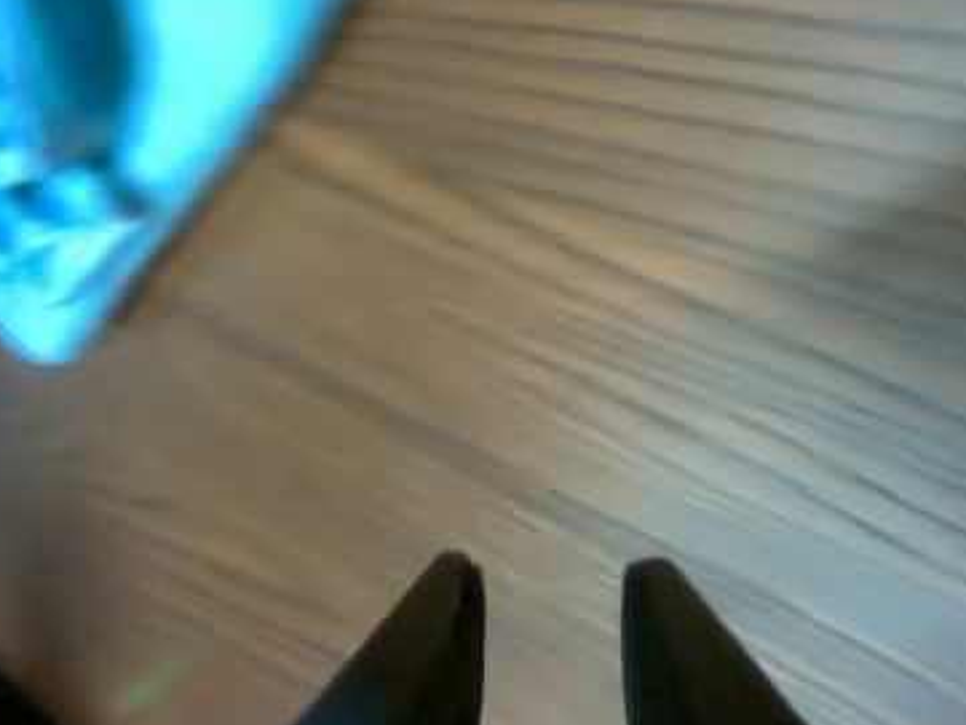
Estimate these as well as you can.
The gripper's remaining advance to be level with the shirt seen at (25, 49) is 14 centimeters.
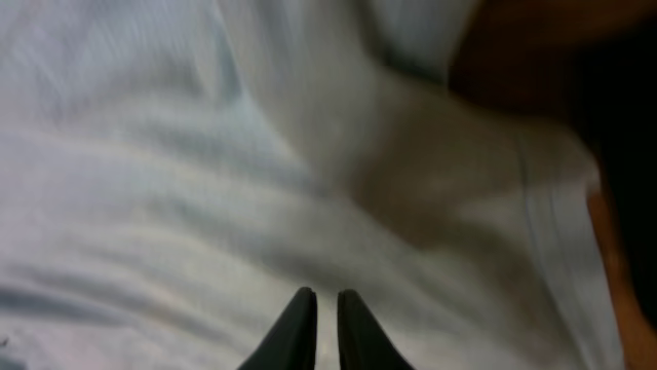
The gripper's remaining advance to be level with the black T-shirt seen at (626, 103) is 1 centimeter.
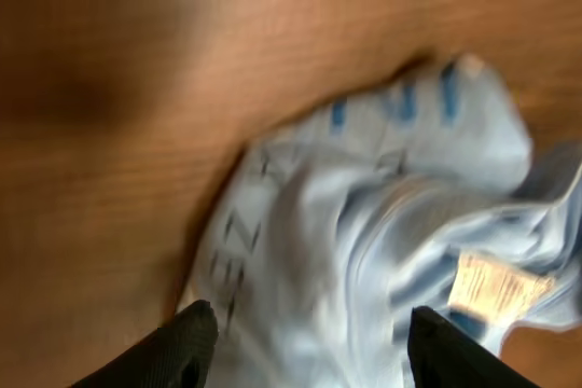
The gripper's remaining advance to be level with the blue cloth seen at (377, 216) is 6 centimeters.
